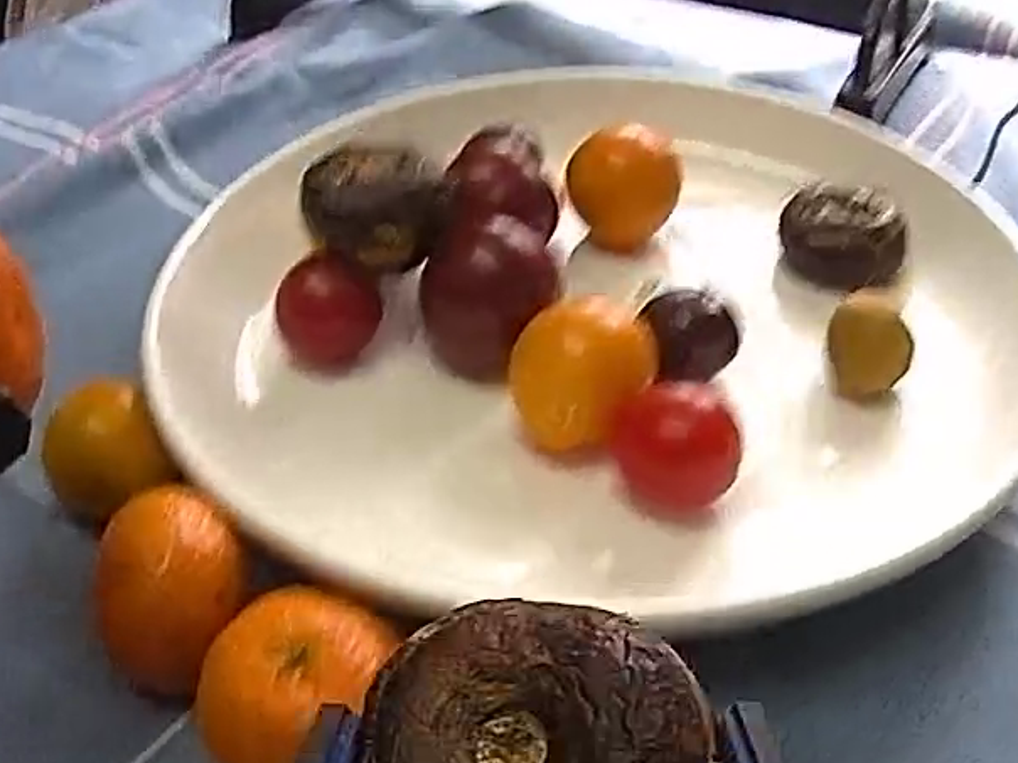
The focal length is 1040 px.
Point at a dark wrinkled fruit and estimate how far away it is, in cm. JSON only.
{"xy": [533, 748], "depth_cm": 10.9}
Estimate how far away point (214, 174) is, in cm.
39.6
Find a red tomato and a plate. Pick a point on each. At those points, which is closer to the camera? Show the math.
Red tomato: at (673, 437), depth ≈ 23.5 cm
Plate: at (391, 474), depth ≈ 26.1 cm
Compare the depths: 23.5 < 26.1
Closer: red tomato
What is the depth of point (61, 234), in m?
0.357
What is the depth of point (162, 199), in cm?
38.1
